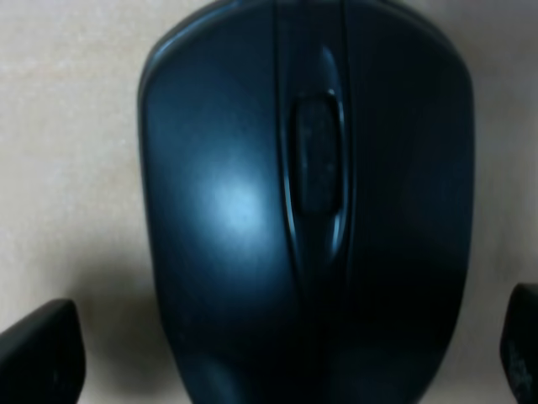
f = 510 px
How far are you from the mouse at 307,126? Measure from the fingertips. Approx. 0.060 m
